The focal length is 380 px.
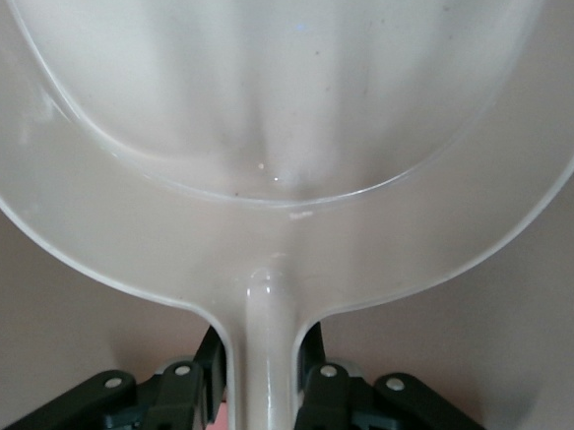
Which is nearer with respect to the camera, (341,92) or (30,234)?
(30,234)

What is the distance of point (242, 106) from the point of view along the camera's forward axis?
0.17 metres

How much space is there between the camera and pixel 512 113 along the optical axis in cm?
13.7

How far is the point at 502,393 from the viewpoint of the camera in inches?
11.52

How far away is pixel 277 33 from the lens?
0.15 m

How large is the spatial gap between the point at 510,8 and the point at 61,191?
18.3 centimetres

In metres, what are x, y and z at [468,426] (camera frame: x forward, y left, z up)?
(0.092, -0.044, -0.052)

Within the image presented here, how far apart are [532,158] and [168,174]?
14.6cm

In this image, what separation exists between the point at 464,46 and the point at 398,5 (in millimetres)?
30

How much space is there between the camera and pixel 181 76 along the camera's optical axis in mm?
160

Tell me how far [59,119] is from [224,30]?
3.11 inches

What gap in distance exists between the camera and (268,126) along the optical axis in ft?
0.55

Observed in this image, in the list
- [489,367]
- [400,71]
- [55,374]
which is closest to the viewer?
[400,71]

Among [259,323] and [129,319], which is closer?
[259,323]

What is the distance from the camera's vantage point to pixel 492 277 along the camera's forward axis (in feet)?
0.77

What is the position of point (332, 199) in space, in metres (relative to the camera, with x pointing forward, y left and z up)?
(0.177, -0.021, 0.007)

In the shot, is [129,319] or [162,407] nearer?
[162,407]

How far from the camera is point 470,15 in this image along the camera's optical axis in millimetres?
142

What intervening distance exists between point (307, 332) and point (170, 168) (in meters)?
0.10

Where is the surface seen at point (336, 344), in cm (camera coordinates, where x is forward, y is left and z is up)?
(27.7, -3.6, -9.4)

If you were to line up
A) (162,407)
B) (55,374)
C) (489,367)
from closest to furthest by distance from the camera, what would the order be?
1. (162,407)
2. (489,367)
3. (55,374)

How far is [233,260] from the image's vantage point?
15.8cm

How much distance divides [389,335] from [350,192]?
5.47 inches
